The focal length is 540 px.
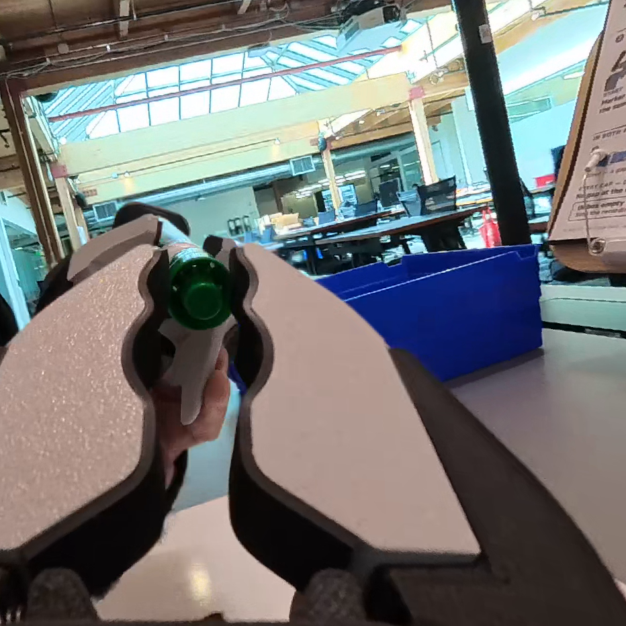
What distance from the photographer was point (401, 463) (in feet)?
0.261

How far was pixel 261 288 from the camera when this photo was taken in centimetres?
11.1

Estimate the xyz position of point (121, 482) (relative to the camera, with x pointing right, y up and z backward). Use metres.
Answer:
(-0.026, -0.022, -0.068)

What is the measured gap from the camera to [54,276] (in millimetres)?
206

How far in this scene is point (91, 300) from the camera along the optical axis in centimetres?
10.0

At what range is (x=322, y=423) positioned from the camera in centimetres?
8.3

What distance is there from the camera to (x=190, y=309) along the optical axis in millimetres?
132

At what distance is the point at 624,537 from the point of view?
290 mm

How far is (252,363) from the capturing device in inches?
3.92

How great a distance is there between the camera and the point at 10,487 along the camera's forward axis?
6.4 centimetres
